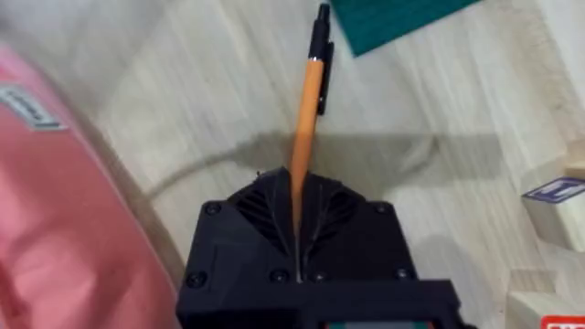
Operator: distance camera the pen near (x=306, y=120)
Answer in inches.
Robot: 8.0 in
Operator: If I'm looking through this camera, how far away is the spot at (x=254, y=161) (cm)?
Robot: 20.9 cm
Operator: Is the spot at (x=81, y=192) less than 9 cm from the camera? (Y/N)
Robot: N
